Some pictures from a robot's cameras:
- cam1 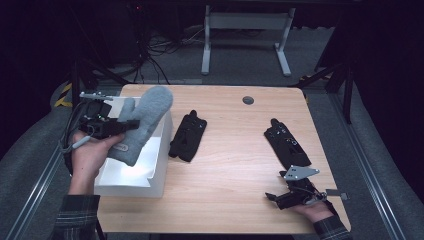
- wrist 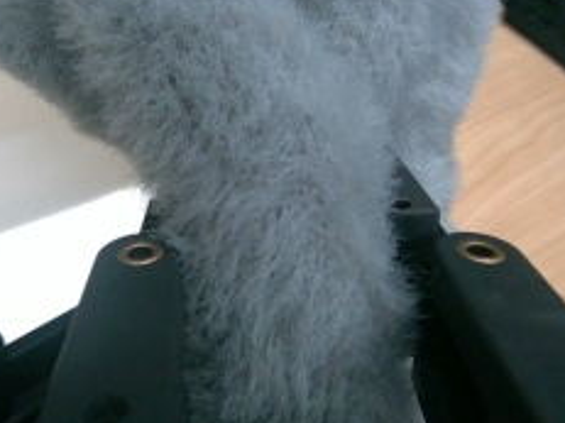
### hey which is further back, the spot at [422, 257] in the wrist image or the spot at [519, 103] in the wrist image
I think the spot at [519, 103] in the wrist image.

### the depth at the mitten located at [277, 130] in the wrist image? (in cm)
Maybe 8.3 centimetres.

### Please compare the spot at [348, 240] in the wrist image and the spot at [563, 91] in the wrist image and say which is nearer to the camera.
It looks like the spot at [348, 240] in the wrist image is nearer.

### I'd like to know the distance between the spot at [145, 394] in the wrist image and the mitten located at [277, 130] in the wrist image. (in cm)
4.5 centimetres

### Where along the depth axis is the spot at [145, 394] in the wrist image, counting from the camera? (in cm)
Looks like 5.3 centimetres.

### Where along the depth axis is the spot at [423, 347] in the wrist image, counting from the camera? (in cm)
I'd say 8.3 centimetres.

